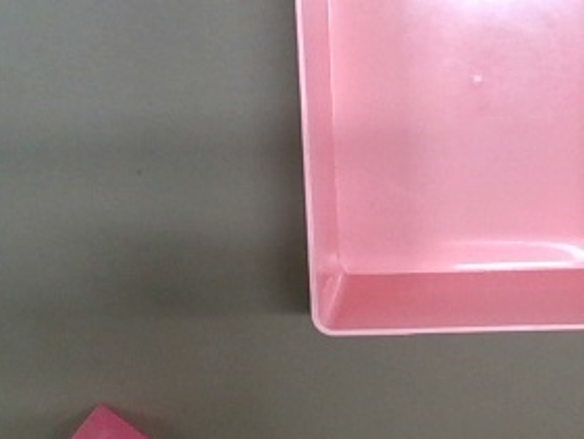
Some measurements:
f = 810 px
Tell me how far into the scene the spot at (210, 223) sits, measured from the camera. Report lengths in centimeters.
About 64.4 centimeters from the camera.
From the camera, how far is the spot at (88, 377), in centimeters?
Roughly 69.5 centimeters from the viewpoint.
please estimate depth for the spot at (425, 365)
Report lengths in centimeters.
It's 64.9 centimeters away.
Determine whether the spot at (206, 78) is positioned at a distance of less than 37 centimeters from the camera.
No.
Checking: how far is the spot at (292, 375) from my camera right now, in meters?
Somewhere near 0.669 meters.
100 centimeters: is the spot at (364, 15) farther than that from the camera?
No.
